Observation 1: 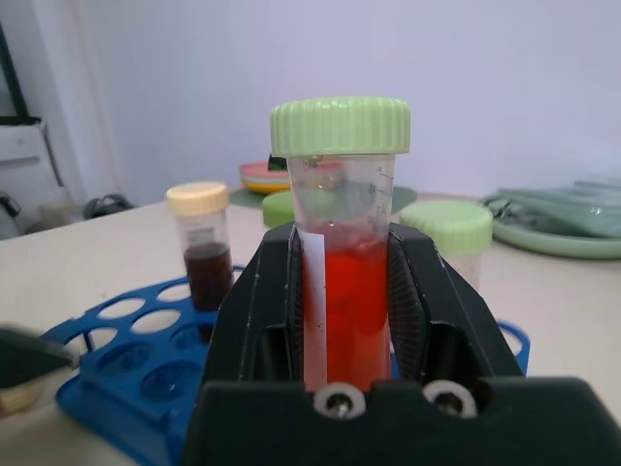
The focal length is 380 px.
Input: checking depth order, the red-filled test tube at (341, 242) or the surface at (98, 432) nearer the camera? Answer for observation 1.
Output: the red-filled test tube at (341, 242)
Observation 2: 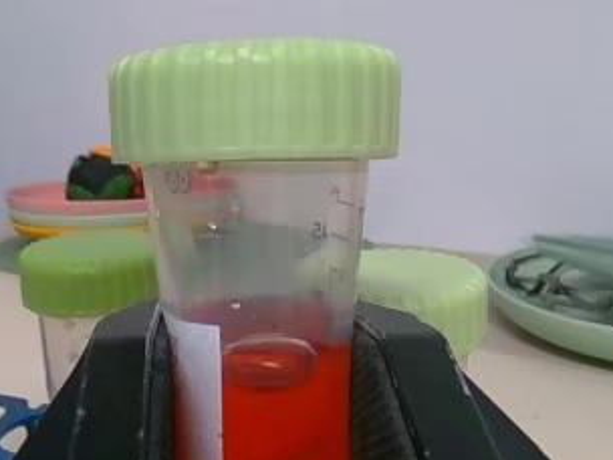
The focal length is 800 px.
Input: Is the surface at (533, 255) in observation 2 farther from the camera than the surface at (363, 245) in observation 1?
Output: yep
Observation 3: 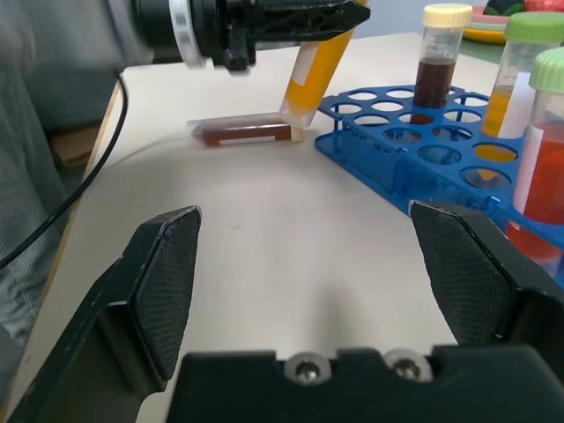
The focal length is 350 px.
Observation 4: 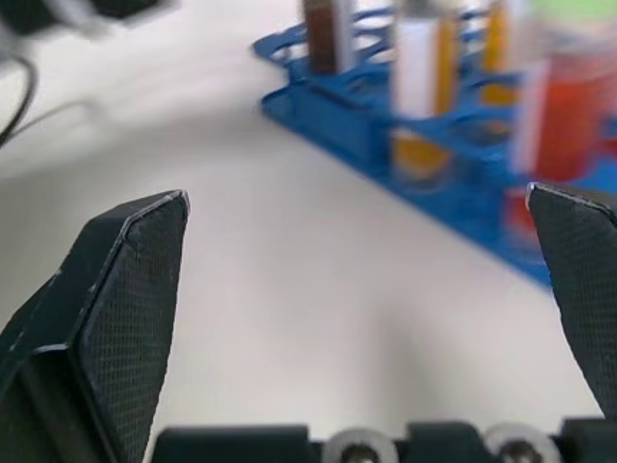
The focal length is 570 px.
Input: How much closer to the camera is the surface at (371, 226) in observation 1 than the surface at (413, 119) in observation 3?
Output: 198 mm
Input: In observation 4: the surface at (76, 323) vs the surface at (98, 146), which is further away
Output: the surface at (98, 146)
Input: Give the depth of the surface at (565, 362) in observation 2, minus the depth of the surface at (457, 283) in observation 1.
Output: 356 mm
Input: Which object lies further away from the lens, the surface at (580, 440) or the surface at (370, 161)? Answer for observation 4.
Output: the surface at (370, 161)
